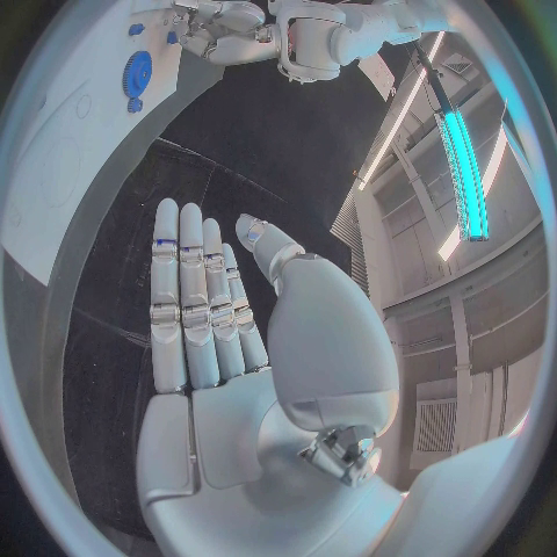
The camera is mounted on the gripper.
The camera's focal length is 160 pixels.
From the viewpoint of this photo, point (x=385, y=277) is 1823 millimetres away.
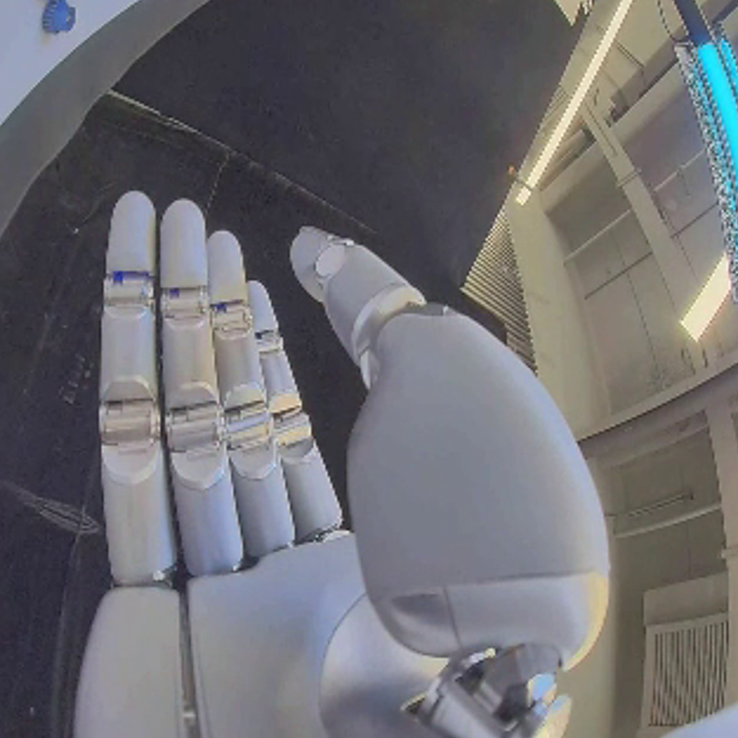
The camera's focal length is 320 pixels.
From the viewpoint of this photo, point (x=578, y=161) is 2518 millimetres away.
